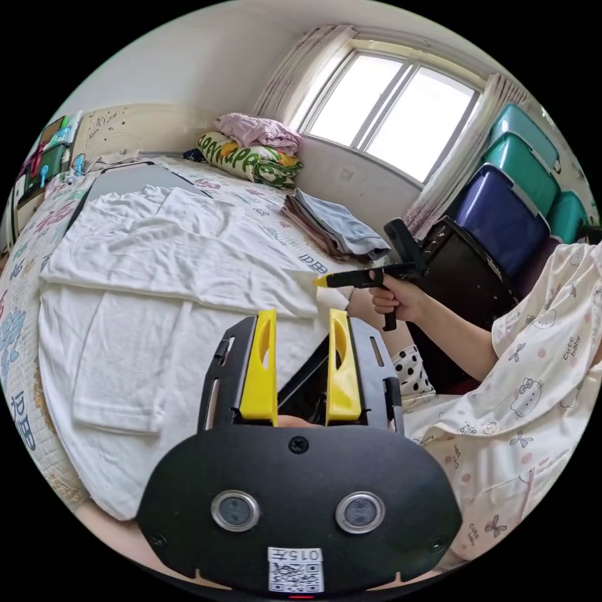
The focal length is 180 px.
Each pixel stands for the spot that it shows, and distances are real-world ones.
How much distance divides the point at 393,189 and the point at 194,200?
5.370 feet

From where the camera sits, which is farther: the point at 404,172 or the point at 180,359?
the point at 404,172

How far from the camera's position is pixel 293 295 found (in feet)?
1.376

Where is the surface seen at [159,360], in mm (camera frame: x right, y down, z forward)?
(-208, 78, 199)

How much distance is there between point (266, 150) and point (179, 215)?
1.448m

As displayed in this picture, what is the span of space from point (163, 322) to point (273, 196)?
128.9 cm

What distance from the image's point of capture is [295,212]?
2.907 feet

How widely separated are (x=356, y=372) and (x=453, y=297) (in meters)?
0.887

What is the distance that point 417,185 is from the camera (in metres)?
1.186

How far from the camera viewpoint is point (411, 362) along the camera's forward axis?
0.445 m

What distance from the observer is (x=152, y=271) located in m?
0.282

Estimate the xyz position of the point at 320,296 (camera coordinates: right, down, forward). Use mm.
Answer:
(46, -28, 465)

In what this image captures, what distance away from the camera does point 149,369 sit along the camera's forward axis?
0.184 m

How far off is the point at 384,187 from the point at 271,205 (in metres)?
1.163

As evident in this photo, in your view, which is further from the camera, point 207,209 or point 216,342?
point 207,209

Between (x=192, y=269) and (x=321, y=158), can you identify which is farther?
(x=321, y=158)

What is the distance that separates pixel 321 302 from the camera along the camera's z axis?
44.9 cm

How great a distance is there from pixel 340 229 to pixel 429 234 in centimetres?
76.4

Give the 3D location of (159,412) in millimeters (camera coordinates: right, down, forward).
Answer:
(-184, 135, 156)

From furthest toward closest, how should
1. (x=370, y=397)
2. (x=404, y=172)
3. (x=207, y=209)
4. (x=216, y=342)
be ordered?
(x=404, y=172) > (x=207, y=209) > (x=216, y=342) > (x=370, y=397)

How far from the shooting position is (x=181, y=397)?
185 millimetres

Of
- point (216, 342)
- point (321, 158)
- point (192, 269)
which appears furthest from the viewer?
point (321, 158)

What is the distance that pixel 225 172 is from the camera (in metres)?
1.380
